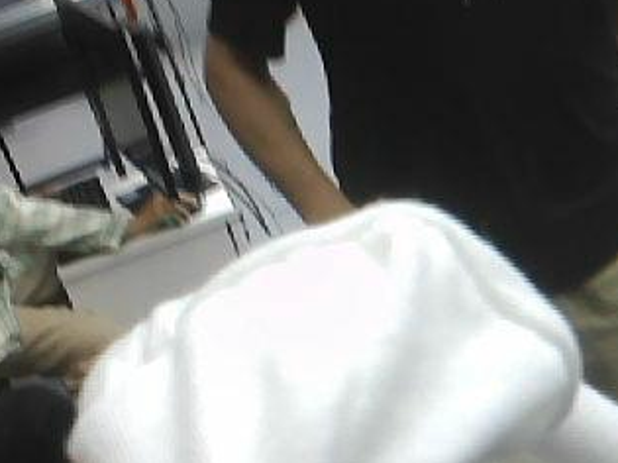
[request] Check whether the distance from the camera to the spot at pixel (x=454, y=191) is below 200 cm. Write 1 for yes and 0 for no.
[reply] 1
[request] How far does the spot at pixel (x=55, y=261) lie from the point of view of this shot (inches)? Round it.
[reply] It's roughly 87 in from the lens.
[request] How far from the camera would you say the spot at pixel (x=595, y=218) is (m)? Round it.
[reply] 1.16 m or so.
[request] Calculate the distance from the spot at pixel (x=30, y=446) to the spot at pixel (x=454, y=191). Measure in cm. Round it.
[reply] Straight line: 109 cm.
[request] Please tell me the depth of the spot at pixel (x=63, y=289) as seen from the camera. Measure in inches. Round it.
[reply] Approximately 88 in.
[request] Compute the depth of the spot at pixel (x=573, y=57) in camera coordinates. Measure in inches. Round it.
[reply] The depth is 42 in.
